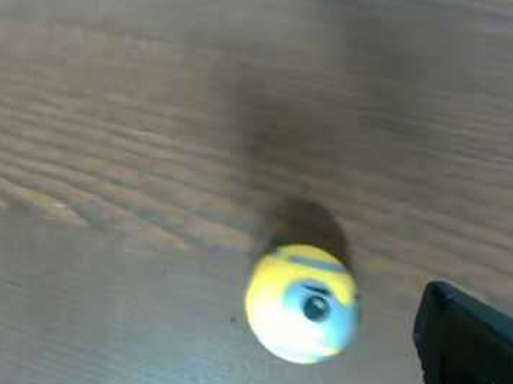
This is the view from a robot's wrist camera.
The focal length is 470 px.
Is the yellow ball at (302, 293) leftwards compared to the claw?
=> no
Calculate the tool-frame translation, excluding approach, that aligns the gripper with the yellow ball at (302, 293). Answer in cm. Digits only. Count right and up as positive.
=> (5.5, -9.0)
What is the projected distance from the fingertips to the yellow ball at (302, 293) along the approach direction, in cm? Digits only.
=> 9.8
